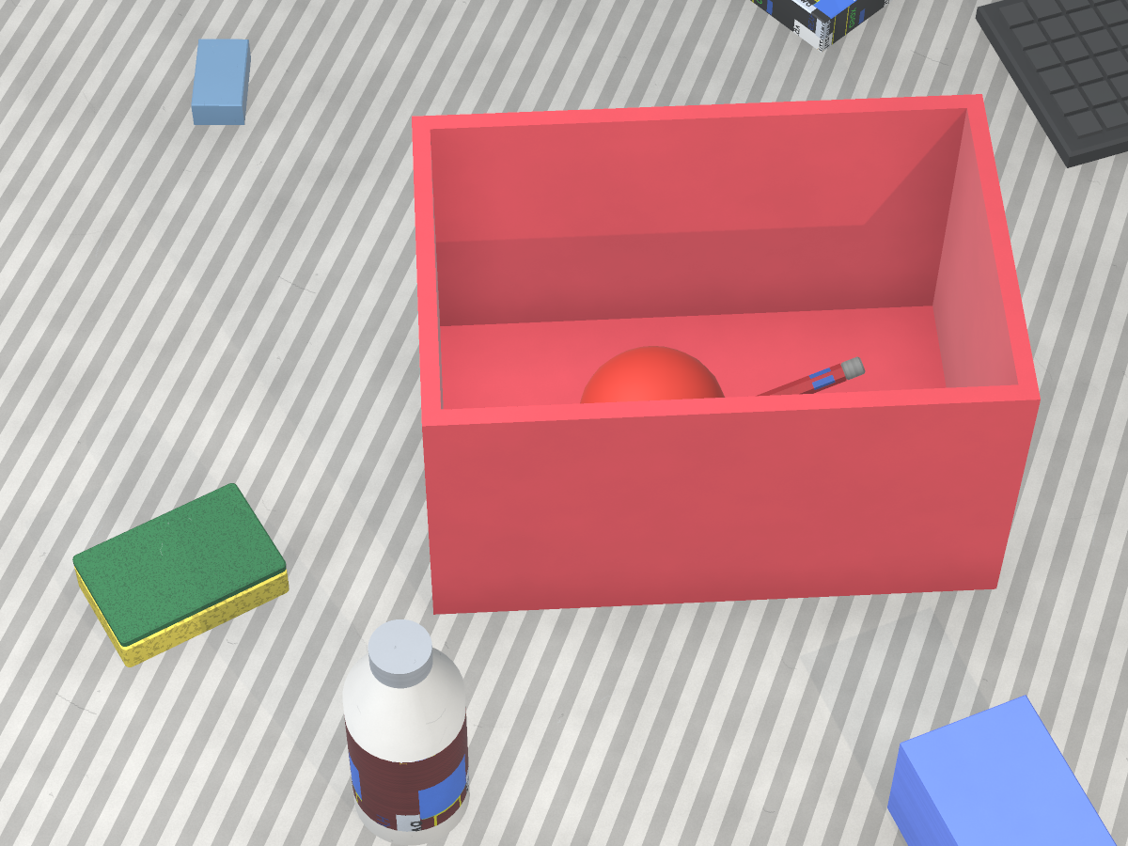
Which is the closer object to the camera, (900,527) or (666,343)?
(900,527)

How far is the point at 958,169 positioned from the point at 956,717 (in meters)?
0.29

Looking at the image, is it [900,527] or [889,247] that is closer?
[900,527]

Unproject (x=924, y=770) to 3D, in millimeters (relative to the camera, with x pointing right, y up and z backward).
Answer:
(174, -168, -1387)

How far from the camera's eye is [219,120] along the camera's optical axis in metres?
1.72

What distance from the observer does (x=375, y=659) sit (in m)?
1.33

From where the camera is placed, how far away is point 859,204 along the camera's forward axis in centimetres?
156.1

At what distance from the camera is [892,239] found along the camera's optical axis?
1.59m

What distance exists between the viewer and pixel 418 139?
148.8 cm

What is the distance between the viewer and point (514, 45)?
176.0cm

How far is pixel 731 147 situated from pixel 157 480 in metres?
0.36

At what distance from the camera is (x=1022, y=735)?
1399 millimetres

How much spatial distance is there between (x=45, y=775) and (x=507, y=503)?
0.901ft

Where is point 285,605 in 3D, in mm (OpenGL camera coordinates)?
(-148, -97, -1521)

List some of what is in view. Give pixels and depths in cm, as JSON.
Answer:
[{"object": "bottle", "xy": [407, 736], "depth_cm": 135.5}]

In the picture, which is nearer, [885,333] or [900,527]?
[900,527]

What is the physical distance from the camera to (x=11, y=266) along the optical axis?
5.432 ft

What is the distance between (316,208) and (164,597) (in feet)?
0.97
